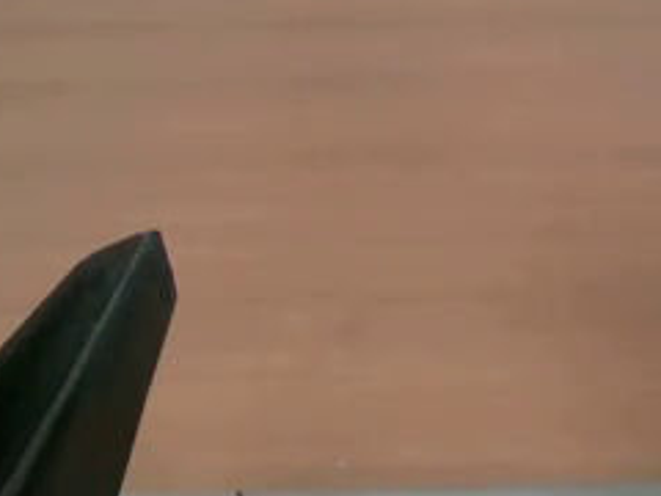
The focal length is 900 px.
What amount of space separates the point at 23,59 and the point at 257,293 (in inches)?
13.32

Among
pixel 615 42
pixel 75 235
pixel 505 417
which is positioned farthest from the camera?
pixel 615 42

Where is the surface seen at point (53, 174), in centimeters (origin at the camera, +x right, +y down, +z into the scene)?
(-16.3, -4.3, 56.2)

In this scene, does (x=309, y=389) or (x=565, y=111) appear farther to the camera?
(x=565, y=111)

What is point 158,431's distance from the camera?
1.283 ft

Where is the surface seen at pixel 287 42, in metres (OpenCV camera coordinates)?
(-0.030, -0.153, 0.688)

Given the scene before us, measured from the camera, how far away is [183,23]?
28.56 inches

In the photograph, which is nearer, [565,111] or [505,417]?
[505,417]

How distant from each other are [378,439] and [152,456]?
94 millimetres

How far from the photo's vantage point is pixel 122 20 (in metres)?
0.737

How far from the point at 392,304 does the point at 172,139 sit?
21.5cm

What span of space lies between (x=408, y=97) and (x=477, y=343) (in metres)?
0.242

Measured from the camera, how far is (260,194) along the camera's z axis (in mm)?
527

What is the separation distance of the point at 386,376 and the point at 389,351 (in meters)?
0.016

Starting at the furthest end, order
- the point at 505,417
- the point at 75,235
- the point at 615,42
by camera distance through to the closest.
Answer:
the point at 615,42, the point at 75,235, the point at 505,417

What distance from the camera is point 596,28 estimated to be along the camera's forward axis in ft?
2.240

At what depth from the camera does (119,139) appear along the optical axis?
59.0 cm

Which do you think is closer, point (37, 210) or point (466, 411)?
point (466, 411)

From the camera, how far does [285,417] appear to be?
0.390 m

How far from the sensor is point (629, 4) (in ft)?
2.341

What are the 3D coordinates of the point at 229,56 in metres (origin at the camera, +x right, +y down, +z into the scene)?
(-0.071, -0.139, 0.676)

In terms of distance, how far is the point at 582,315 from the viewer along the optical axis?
424 mm

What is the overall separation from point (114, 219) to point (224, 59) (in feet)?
0.655
